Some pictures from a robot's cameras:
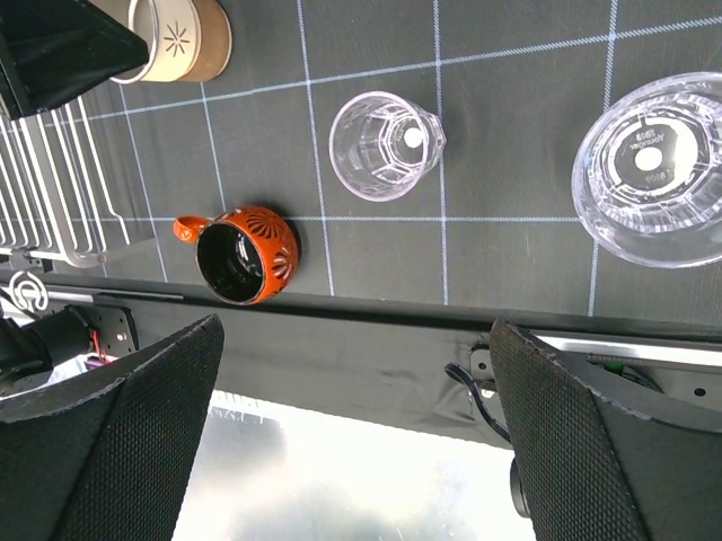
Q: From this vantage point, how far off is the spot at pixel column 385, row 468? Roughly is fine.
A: 43 centimeters or so.
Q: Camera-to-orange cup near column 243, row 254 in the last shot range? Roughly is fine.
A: 40 centimeters or so.
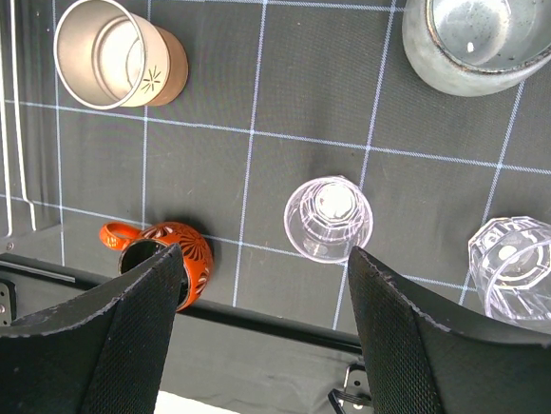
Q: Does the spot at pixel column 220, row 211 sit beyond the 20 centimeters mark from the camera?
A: Yep
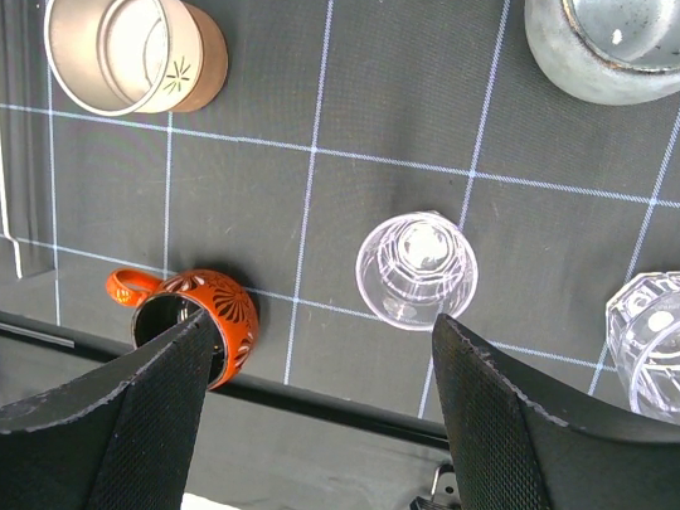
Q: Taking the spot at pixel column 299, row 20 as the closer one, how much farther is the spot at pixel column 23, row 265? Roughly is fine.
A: 10 centimeters farther.
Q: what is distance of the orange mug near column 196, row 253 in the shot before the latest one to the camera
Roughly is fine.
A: About 33 centimeters.
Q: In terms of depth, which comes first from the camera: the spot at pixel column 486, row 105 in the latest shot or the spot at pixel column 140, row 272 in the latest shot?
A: Should be the spot at pixel column 486, row 105 in the latest shot.
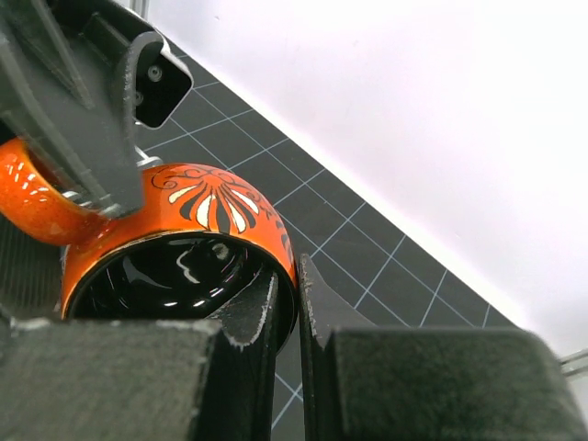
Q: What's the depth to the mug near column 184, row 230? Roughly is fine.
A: 10 centimeters.
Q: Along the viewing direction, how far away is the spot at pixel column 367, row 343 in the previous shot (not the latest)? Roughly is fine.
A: Around 36 centimeters.
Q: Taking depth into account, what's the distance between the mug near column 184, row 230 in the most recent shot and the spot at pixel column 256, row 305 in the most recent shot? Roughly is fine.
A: Roughly 3 centimeters.
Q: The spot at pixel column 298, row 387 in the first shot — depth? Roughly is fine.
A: Somewhere near 45 centimeters.
